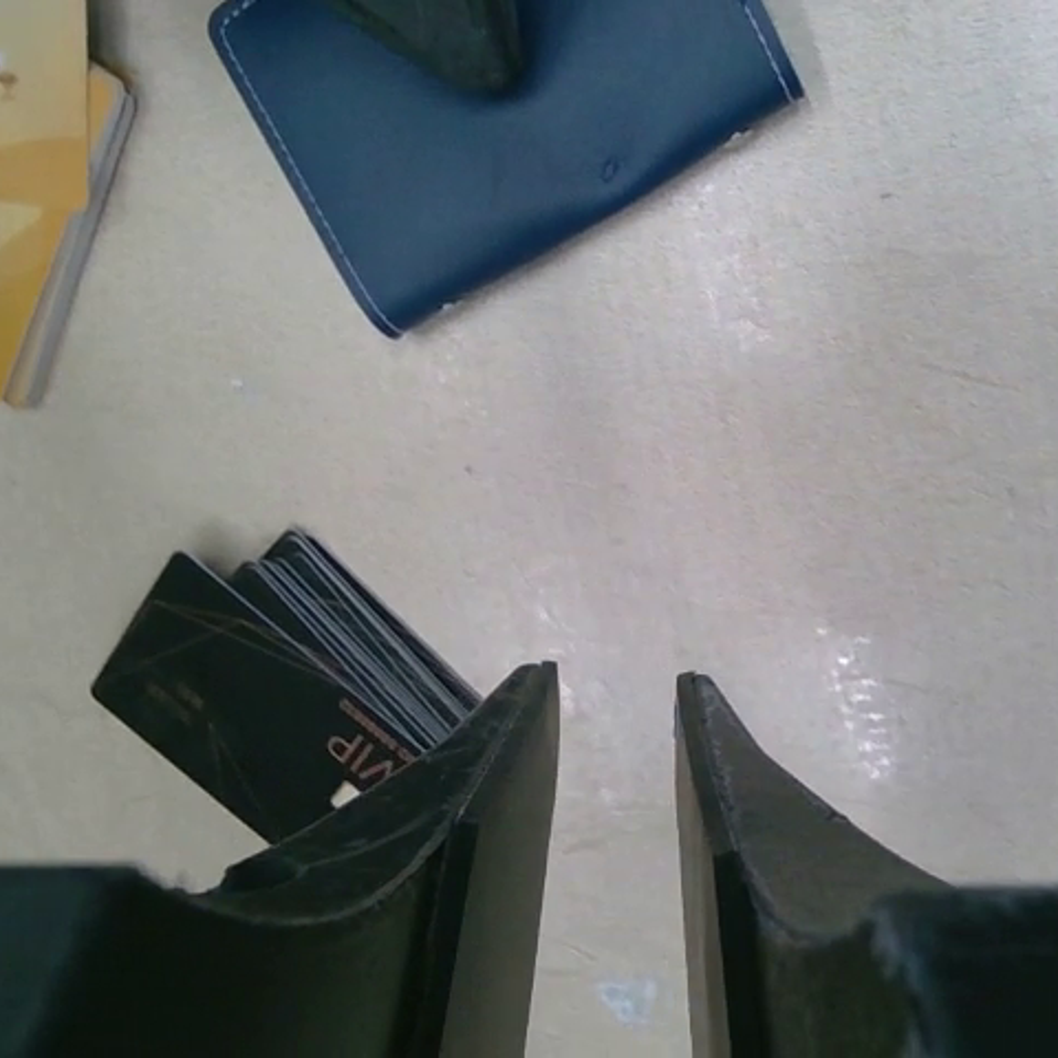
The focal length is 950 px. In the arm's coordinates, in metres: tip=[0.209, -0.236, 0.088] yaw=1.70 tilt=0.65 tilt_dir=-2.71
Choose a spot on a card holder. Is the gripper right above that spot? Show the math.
Card holder: at (446, 177)
Spot straight below the gripper: (702, 569)
Gap right in the picture ~ -0.052 m
Gap up in the picture ~ 0.086 m
Picture right, in the arm's axes = (cos(yaw), sin(yaw)) = (cos(1.70), sin(1.70)) = (-0.129, 0.992)
Picture up, in the arm's axes = (-sin(yaw), cos(yaw)) = (-0.992, -0.129)
Move = gap right * picture right + gap up * picture up = -0.052 * (-0.129, 0.992) + 0.086 * (-0.992, -0.129) = (-0.079, -0.063) m
Target = tip + move = (0.209, -0.236) + (-0.079, -0.063) = (0.130, -0.299) m
Distance to move = sqrt((-0.079)**2 + (-0.063)**2) = 0.101 m
Lined up (within 0.02 m)? 0.101 >= 0.02, so no
